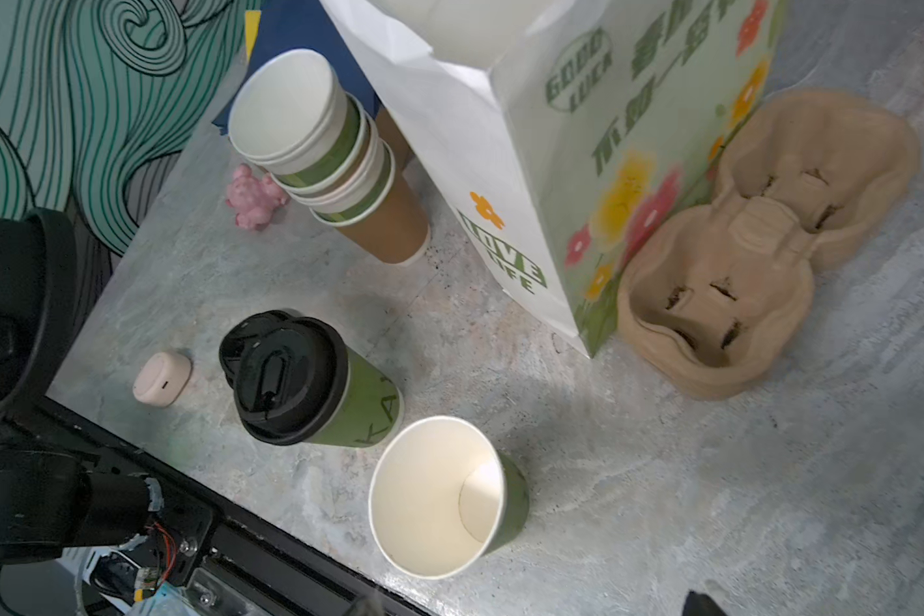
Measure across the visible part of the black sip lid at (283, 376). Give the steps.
Actual size ≈ 8.3 cm
Endpoints: (233, 394), (346, 354)
Size in the image = √((346 − 233)² + (394 − 354)²) = 120 px
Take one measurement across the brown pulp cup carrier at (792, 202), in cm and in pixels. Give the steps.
Actual size ≈ 21.8 cm
Endpoints: (656, 367), (874, 105)
Size in the image = √((874 − 656)² + (367 − 105)²) = 341 px
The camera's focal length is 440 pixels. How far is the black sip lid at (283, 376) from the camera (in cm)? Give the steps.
Distance from the camera = focal length × actual size / size in the image = 440 × 8.3 / 120 = 30.4 cm
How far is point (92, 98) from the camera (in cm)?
57.4
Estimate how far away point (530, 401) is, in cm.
37.7
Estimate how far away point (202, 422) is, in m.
0.474
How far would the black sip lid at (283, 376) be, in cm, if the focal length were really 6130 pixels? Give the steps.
Distance from the camera = focal length × actual size / size in the image = 6130 × 8.3 / 120 = 424.0 cm
